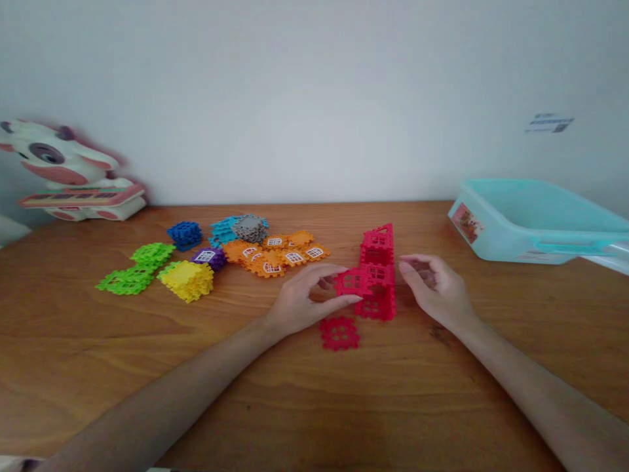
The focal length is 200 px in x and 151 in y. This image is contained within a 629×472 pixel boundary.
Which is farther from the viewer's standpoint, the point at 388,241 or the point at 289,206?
the point at 289,206

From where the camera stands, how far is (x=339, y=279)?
0.298 meters

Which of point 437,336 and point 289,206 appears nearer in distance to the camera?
point 437,336

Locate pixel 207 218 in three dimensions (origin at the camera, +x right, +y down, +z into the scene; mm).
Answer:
(-306, -68, 567)

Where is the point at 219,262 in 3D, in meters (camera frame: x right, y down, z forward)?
(-0.187, 0.069, 0.395)

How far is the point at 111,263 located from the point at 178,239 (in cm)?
17.3

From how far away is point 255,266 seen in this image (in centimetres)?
39.8

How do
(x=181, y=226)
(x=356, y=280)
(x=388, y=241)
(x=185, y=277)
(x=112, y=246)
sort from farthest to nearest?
(x=112, y=246) > (x=181, y=226) > (x=388, y=241) > (x=185, y=277) > (x=356, y=280)

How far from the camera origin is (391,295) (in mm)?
307

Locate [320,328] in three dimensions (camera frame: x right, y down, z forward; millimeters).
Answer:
(9, 182, 311)

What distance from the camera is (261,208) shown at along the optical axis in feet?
1.985

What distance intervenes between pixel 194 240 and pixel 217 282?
0.166 meters

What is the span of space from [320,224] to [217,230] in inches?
10.19

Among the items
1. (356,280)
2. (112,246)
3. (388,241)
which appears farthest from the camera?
(112,246)

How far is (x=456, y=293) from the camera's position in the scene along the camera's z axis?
276 millimetres

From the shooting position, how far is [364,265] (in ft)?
1.145

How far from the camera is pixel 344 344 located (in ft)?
0.958

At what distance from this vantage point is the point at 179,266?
1.137 ft

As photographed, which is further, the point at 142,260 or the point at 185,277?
the point at 142,260

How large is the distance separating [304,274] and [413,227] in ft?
1.178

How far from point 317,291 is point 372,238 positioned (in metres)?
0.173

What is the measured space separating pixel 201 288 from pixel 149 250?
190 mm

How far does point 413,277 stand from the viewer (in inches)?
11.51
